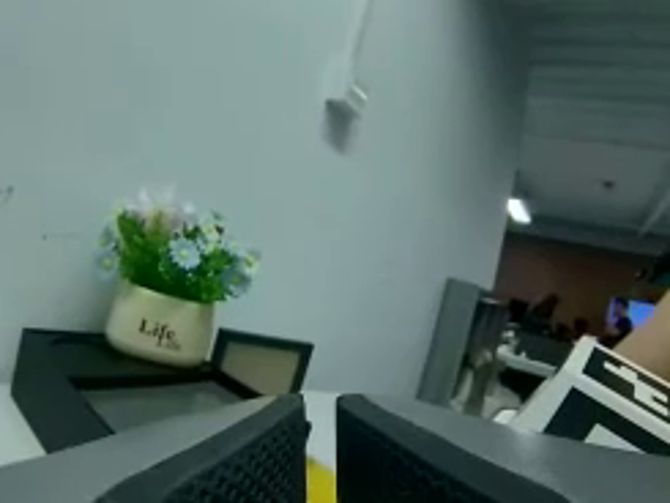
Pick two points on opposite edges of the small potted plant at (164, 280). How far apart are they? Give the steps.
Physical span ≈ 14.3 cm
Edge pixels: (100, 255), (220, 303)
Span in the image = √((220 - 100)² + (303 - 255)²) = 129 px
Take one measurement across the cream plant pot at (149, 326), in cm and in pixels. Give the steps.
Physical span ≈ 12.2 cm
Edge pixels: (109, 312), (212, 342)
Span in the image = √((212 - 109)² + (342 - 312)²) = 107 px
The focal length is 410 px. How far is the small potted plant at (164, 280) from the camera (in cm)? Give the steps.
Distance = focal length · physical span / span in the image = 410 · 14.3 / 129 = 45.4 cm
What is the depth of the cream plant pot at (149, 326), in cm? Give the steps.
Distance = focal length · physical span / span in the image = 410 · 12.2 / 107 = 46.7 cm
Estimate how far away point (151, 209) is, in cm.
46.3
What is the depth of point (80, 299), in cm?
46.9
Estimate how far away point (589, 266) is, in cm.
405.7
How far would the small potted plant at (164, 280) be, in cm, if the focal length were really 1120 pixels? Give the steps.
Distance = focal length · physical span / span in the image = 1120 · 14.3 / 129 = 124.2 cm
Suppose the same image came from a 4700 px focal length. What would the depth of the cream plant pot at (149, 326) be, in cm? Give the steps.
Distance = focal length · physical span / span in the image = 4700 · 12.2 / 107 = 535.9 cm
